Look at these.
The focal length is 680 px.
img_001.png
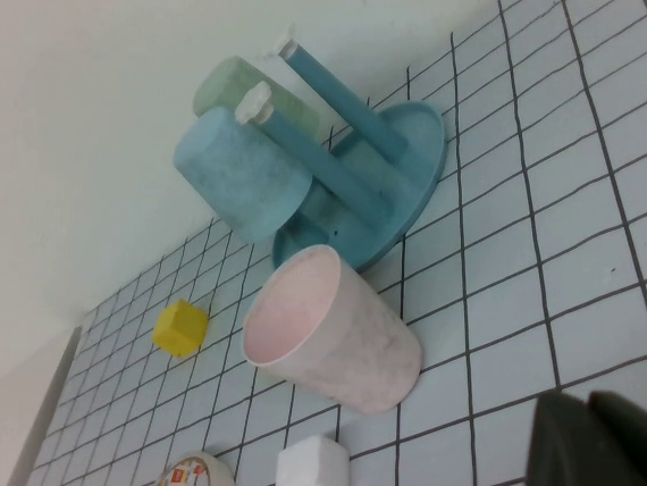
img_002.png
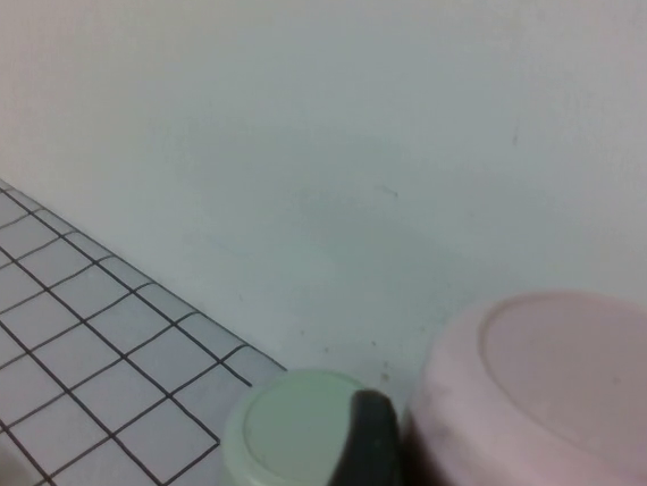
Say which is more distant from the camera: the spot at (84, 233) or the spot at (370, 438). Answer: the spot at (84, 233)
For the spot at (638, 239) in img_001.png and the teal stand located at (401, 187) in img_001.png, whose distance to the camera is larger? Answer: the teal stand located at (401, 187) in img_001.png
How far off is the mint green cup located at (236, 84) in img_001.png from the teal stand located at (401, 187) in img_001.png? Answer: roughly 15.4 centimeters
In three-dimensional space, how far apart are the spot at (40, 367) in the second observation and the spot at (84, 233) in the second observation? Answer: roughly 15.7 centimeters
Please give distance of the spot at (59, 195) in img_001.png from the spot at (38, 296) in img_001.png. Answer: roughly 21.3 centimeters
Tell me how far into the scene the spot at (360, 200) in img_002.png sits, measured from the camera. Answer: roughly 34.7 centimeters
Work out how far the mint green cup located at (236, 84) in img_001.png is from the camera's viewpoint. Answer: roughly 54.3 centimeters
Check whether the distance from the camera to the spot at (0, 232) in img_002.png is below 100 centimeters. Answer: yes
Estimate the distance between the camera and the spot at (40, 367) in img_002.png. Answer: roughly 45.2 centimeters
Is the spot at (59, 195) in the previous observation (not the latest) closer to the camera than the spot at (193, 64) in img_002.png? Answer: no
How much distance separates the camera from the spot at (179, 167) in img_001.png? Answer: roughly 49.9 centimeters
